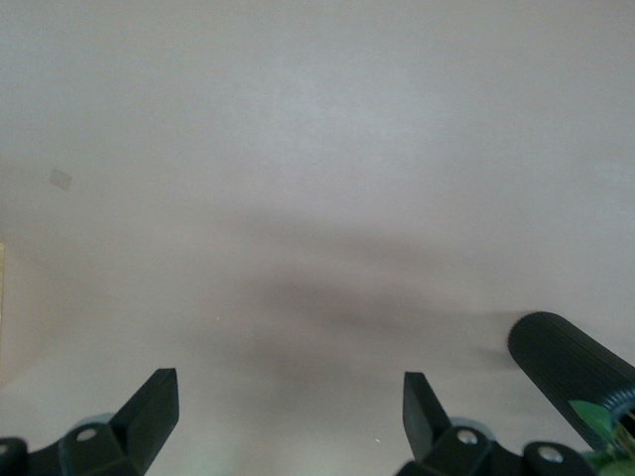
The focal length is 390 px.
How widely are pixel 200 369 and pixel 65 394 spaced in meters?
0.233

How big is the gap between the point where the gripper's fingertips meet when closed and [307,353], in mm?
443

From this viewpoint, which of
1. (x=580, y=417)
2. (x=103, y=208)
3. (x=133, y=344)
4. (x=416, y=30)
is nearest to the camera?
(x=580, y=417)

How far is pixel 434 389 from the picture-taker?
0.597m

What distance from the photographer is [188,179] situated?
54.5cm

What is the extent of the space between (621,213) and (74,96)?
0.782 meters

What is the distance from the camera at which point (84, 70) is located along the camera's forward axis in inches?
20.52

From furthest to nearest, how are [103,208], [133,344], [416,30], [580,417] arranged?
1. [133,344]
2. [103,208]
3. [416,30]
4. [580,417]

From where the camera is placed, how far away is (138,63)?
0.517 meters

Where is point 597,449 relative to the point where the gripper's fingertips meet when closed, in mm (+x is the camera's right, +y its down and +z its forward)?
(289, 151, 218)

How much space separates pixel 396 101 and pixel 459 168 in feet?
0.414

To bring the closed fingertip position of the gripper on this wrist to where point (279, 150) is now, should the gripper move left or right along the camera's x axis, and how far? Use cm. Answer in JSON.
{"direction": "left", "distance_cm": 4.6}

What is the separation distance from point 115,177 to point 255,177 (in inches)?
8.00

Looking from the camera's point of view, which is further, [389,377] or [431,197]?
[389,377]

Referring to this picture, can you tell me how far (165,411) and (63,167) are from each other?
543 mm

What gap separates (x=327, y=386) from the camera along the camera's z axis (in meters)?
0.602

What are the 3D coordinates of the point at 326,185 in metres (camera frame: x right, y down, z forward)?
(0.010, -0.075, 0.540)

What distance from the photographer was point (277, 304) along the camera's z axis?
22.74 inches

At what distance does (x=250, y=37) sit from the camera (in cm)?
50.5

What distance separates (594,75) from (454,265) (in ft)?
1.009

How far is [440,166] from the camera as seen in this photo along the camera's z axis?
52.9 cm

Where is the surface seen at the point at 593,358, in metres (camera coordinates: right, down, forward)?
(0.315, 0.137, 0.437)

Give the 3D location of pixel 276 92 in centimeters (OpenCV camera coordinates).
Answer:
(-5.9, -19.9, 51.8)

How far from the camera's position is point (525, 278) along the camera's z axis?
0.558 m

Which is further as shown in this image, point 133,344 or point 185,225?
point 133,344

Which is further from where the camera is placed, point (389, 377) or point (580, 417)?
point (389, 377)

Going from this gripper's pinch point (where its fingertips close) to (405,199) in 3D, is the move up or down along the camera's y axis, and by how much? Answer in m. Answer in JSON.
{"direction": "up", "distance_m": 0.116}
